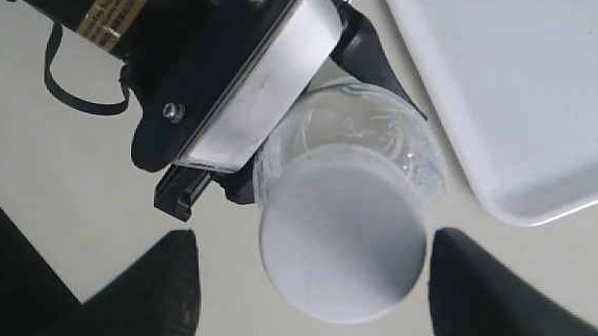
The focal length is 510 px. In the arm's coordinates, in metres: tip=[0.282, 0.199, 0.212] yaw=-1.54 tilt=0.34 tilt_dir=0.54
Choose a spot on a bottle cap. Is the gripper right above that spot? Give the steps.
Bottle cap: pixel (342, 237)
Where the gripper would land: (317, 269)
Error right in the image ≈ 0.006 m
Error up in the image ≈ 0.009 m
Image right, in the arm's axes = (cos(yaw), sin(yaw)) = (cos(-1.54), sin(-1.54)) = (0.031, -1.000)
Image up, in the arm's axes = (-sin(yaw), cos(yaw)) = (1.000, 0.031)
Move = error right × image right + error up × image up = 0.006 × (0.031, -1.000) + 0.009 × (1.000, 0.031) = (0.009, -0.006) m
Goal = tip + move = (0.282, 0.199) + (0.009, -0.006) = (0.291, 0.193) m
Length of the move = √(0.009² + (-0.006)²) = 0.011 m
Lined up (within 0.02 m)? 0.011 < 0.02, so yes
